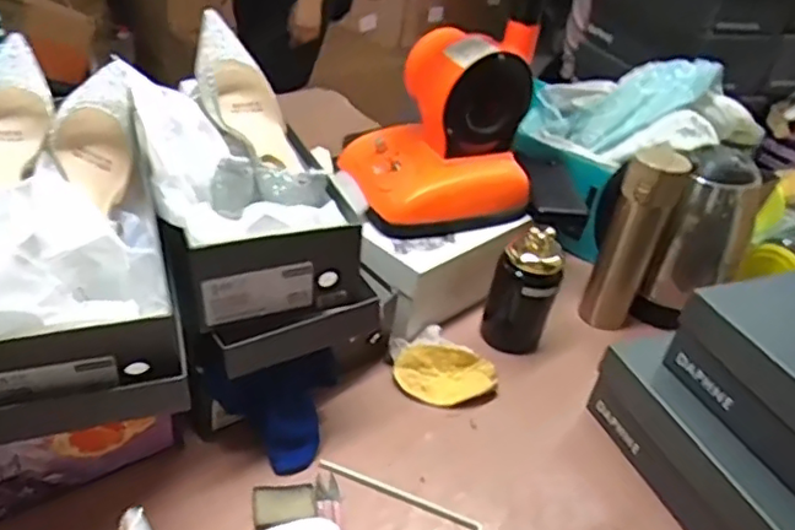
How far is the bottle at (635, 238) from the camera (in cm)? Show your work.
Opposite edges: (670, 147), (590, 326)
Real size ~ 25.3 cm
Size in the image = sqrt((670 - 590)**2 + (326 - 147)**2) = 196 px
Focal length ~ 710 px
Depth = focal length * real size / size in the image = 710 * 25.3 / 196 = 91.6 cm
